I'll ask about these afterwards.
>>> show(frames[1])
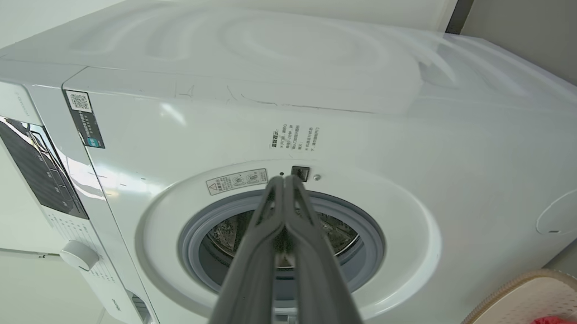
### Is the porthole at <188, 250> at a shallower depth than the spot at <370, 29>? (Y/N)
Y

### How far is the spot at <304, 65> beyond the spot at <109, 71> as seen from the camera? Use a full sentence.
From the viewpoint, the spot at <304, 65> is farther than the spot at <109, 71> by approximately 3.3 in.

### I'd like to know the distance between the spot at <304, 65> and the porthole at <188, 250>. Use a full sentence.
The distance separating the spot at <304, 65> and the porthole at <188, 250> is roughly 13.2 in.

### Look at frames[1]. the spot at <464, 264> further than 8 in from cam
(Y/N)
Y

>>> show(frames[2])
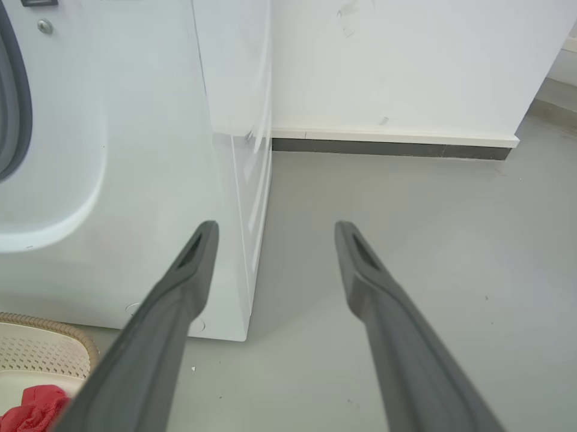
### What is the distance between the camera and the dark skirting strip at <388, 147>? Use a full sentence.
Looking through the camera, the dark skirting strip at <388, 147> is about 34.5 in away.

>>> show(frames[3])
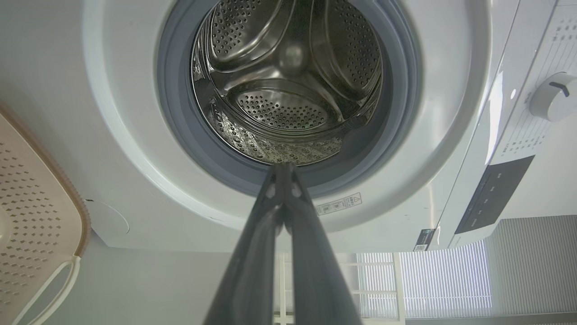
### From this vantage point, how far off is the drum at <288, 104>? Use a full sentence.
The drum at <288, 104> lies at roughly 28.0 in from the camera.

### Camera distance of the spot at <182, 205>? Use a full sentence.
From the viewpoint of this photo, the spot at <182, 205> is 15.6 in away.

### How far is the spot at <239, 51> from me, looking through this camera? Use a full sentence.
The distance between the lens and the spot at <239, 51> is 25.0 in.

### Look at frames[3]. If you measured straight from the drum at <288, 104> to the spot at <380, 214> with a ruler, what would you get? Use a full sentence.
Taking depth into account, the drum at <288, 104> and the spot at <380, 214> are 17.9 in apart.

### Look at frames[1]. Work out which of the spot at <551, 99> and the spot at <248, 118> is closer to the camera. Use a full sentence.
In the depth comparison of the spot at <551, 99> and the spot at <248, 118>, the closer one is the spot at <248, 118>.

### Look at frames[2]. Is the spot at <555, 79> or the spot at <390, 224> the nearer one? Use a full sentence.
Out of the spot at <555, 79> and the spot at <390, 224>, closest to the camera is the spot at <390, 224>.

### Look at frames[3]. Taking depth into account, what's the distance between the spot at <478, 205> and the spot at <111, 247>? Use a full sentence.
The straight-line distance between the spot at <478, 205> and the spot at <111, 247> is 31.6 in.

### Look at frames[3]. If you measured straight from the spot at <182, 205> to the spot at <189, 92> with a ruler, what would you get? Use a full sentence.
Measured in 3D, the distance from the spot at <182, 205> to the spot at <189, 92> is 7.7 in.

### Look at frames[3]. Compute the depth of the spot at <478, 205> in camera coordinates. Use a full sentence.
The estimated depth of the spot at <478, 205> from the camera is 14.1 in.

